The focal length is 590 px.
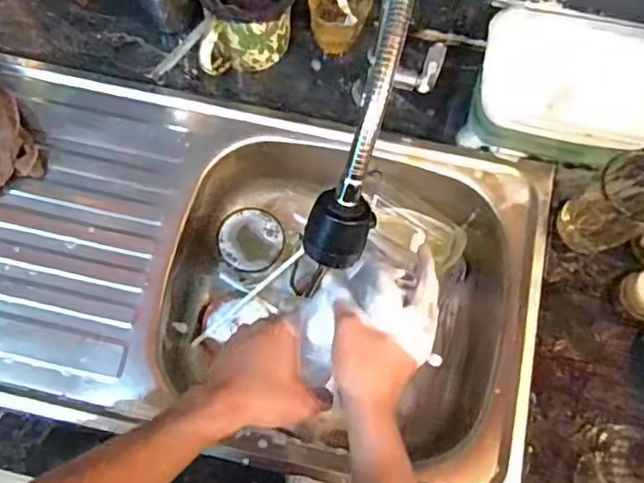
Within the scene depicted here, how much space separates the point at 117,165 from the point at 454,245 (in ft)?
1.382

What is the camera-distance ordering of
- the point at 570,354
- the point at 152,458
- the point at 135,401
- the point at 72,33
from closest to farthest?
the point at 152,458 < the point at 135,401 < the point at 570,354 < the point at 72,33

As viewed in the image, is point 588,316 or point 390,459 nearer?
point 390,459

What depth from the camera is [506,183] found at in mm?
699

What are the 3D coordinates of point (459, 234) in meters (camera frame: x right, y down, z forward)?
(0.169, -0.007, 0.756)

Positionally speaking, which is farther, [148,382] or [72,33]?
[72,33]

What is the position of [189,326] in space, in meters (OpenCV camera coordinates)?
(-0.168, 0.108, 0.727)

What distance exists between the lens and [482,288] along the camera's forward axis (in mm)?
740

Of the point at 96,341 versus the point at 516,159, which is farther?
the point at 516,159

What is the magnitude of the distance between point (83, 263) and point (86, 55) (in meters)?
0.285

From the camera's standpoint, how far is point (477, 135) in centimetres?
72.2

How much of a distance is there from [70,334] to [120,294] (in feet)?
0.227

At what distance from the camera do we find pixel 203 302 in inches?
29.14

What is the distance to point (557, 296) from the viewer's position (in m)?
0.679

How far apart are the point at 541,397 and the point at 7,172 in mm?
625

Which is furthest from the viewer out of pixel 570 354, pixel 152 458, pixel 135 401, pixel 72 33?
pixel 72 33

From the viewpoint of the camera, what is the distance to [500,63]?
66.4 centimetres

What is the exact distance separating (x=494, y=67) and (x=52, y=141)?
0.506m

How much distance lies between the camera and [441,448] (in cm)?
64.2

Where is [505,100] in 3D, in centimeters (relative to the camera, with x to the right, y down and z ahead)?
(19.5, -15.1, 66.0)

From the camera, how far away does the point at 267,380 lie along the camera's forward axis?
0.483 m

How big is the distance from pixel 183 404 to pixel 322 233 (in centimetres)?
17.2

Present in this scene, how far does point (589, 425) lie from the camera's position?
0.624 meters
